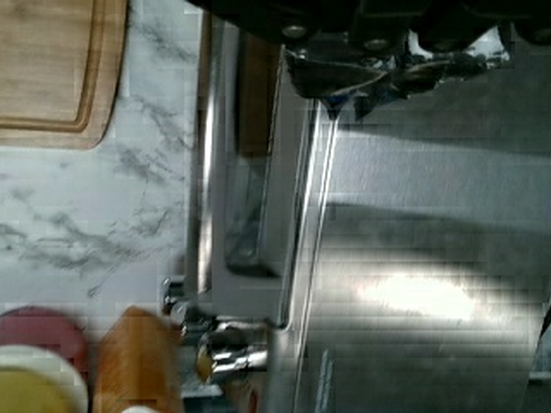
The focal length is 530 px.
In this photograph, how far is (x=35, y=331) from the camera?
1.431 ft

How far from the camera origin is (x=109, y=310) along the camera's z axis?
0.498 metres

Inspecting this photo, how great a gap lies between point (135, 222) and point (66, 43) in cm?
16.3

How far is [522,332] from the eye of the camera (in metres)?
0.355

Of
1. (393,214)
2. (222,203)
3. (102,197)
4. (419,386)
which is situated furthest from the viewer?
(102,197)

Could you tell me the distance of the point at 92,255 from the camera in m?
0.480

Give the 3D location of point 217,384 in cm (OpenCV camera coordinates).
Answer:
(-3.7, 11.3, 33.7)

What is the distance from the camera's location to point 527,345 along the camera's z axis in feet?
1.177

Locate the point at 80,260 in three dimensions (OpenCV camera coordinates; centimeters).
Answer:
(-17.8, 4.9, 47.9)

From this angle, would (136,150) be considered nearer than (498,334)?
No

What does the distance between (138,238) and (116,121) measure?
10.9 cm

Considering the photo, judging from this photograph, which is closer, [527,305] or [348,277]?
[348,277]

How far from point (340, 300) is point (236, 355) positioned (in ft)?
0.247

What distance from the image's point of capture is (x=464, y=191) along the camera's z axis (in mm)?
318

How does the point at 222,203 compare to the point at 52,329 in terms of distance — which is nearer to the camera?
the point at 222,203

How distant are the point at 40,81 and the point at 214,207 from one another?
0.779 feet

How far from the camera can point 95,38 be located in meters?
0.420

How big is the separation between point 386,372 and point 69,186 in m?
0.303

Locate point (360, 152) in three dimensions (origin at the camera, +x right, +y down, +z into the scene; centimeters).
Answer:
(4.7, -3.0, 29.5)

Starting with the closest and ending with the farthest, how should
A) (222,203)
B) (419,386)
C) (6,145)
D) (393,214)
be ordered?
1. (222,203)
2. (393,214)
3. (419,386)
4. (6,145)

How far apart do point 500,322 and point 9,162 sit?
1.299ft

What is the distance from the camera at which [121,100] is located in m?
0.451

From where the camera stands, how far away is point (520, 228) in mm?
335
